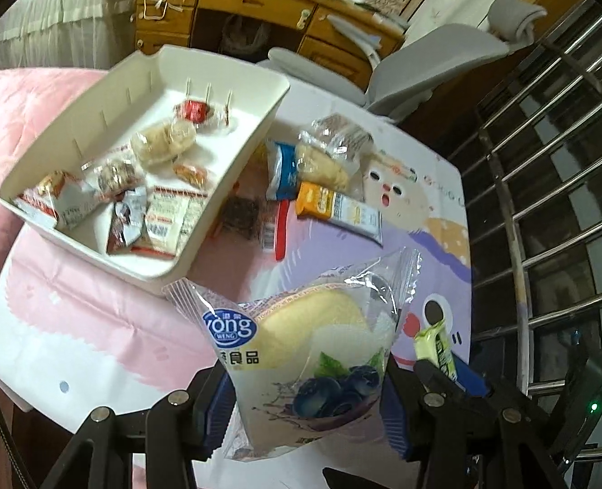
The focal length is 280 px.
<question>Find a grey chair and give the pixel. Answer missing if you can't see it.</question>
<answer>(417,69)</answer>
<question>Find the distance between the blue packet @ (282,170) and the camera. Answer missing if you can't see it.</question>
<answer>The blue packet @ (282,170) sits about 32.9 cm away.</answer>
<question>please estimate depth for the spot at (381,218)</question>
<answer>Close to 38.6 cm.</answer>
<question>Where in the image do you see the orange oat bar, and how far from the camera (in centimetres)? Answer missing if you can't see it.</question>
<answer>(336,207), 35.2 cm</answer>
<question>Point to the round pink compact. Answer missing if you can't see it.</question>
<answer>missing</answer>
